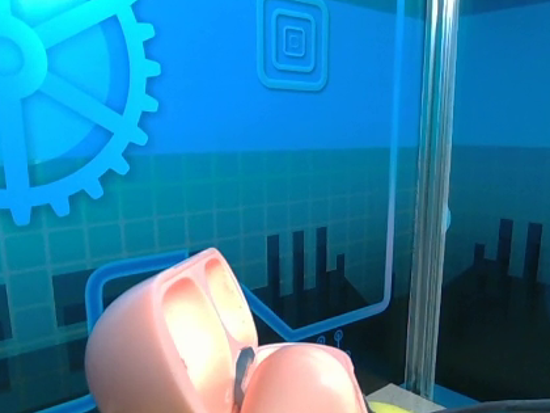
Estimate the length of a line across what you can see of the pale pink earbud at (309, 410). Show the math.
True span ≈ 1.5 cm
Edge pixels: (240, 410), (358, 410)
Span in pixels = 358 − 240 = 118 px
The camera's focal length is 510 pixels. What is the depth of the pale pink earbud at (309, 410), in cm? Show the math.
Depth = focal length × true span / span in pixels = 510 × 1.5 / 118 = 6.5 cm
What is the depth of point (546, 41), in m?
0.68
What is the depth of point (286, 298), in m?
0.69
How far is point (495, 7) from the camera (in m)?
0.72
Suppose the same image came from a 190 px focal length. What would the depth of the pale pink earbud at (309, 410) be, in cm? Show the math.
Depth = focal length × true span / span in pixels = 190 × 1.5 / 118 = 2.4 cm
